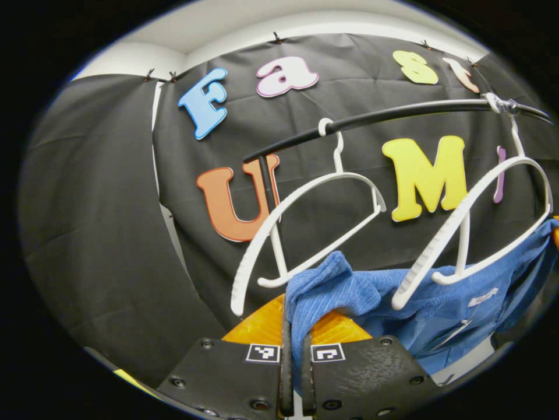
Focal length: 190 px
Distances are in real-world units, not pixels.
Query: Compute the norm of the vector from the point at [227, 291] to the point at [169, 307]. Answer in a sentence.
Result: The distance of the point at [227, 291] from the point at [169, 307] is about 259 mm.
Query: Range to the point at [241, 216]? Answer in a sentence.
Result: Relative to the camera, the point at [241, 216] sits at a depth of 604 mm.
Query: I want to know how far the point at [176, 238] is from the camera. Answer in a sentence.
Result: The depth of the point at [176, 238] is 661 mm.
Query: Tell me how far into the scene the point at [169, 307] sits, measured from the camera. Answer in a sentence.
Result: From the lens, the point at [169, 307] is about 494 mm away.
